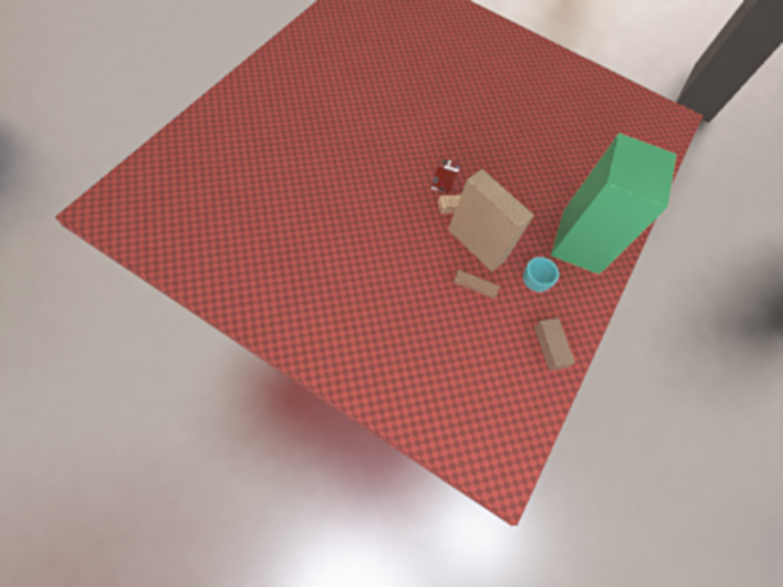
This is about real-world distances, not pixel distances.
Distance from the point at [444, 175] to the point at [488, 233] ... 140mm
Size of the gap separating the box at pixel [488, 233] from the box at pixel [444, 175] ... 54mm
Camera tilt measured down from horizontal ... 63 degrees
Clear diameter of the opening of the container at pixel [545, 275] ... 43mm
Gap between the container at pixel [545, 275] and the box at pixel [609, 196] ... 27mm
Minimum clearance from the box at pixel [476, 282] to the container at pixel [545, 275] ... 46mm
